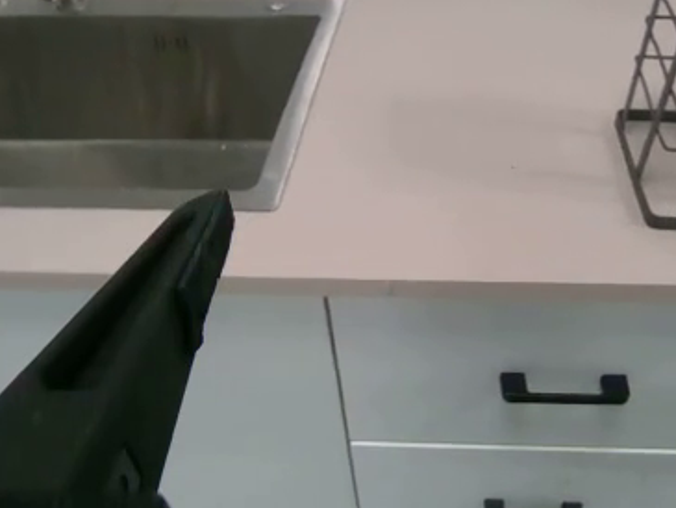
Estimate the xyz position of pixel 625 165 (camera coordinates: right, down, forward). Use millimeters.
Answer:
(216, -66, 429)

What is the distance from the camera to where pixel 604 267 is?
1.181 ft

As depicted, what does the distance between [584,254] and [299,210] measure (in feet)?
0.630

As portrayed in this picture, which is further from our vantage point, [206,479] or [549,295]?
[206,479]

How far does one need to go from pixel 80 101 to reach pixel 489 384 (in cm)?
61.2

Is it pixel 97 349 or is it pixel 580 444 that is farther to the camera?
pixel 580 444

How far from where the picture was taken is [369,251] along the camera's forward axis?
383 mm

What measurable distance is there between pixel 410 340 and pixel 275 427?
0.549 feet

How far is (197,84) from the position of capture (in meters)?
0.750

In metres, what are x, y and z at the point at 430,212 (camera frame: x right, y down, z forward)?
(0.064, -0.028, 0.406)

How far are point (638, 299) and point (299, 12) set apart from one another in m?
0.501

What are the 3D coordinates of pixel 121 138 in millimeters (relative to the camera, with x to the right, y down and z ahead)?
(-270, -147, 800)

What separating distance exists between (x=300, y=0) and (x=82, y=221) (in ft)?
1.360

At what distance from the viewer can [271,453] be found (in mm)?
556

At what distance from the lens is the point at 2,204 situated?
455 millimetres

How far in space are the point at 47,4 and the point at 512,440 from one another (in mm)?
715

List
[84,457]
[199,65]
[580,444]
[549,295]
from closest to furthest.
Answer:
[84,457]
[549,295]
[580,444]
[199,65]

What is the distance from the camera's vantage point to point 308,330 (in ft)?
1.393

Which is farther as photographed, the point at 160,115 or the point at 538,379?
the point at 160,115

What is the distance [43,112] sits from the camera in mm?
796

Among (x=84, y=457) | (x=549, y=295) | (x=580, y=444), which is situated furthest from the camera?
(x=580, y=444)

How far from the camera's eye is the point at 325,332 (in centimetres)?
42.3

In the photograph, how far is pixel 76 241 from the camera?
0.416m
